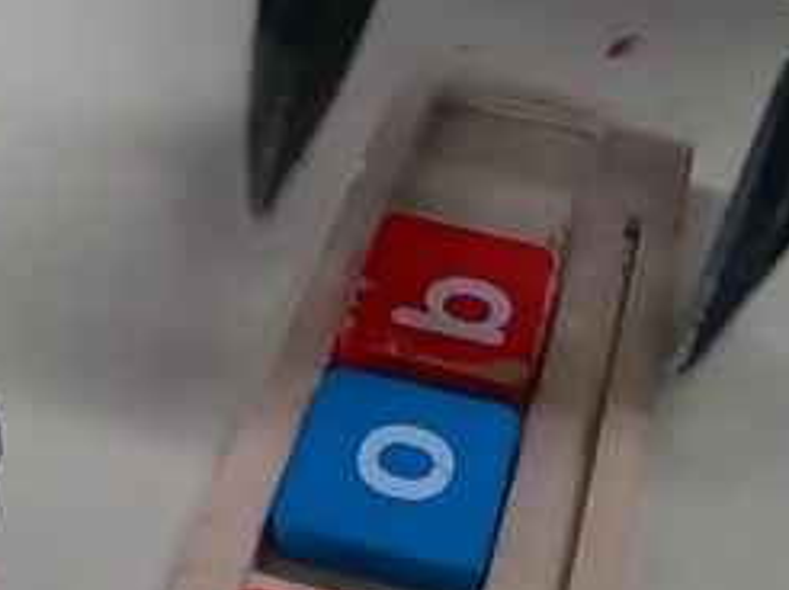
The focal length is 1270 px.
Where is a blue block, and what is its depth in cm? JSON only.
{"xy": [402, 466], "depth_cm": 18.7}
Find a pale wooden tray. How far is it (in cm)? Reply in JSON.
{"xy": [511, 161], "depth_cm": 24.3}
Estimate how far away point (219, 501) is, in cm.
18.9
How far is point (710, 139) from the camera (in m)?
0.254
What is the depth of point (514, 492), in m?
0.189
